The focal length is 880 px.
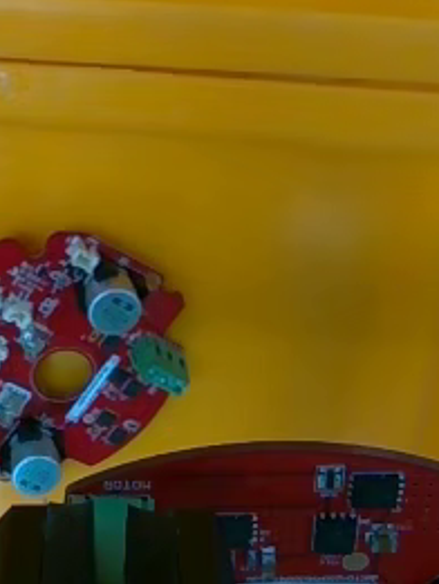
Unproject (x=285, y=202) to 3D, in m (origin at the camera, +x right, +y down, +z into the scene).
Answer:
(0.021, -0.029, 0.283)

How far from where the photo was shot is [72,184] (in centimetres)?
26.9

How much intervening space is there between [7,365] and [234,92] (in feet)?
0.416

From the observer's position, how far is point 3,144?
10.20 inches

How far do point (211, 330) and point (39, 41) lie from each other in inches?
5.34

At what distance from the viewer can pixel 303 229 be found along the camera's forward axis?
0.289 metres

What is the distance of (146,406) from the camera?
30.4cm

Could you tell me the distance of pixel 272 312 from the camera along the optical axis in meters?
0.301

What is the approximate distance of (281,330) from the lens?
30.4cm

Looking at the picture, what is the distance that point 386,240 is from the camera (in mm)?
295

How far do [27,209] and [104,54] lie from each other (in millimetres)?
89

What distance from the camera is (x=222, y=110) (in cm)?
20.2

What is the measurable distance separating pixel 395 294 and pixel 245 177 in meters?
0.067

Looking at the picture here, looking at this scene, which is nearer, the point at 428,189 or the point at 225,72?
the point at 225,72

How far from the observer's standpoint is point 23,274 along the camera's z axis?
266 mm

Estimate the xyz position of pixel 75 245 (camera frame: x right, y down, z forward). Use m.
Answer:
(-0.043, -0.014, 0.262)

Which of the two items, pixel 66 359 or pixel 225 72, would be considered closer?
pixel 225 72

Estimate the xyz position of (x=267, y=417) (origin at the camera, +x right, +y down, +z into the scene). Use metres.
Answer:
(0.016, 0.041, 0.319)

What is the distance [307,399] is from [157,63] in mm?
157
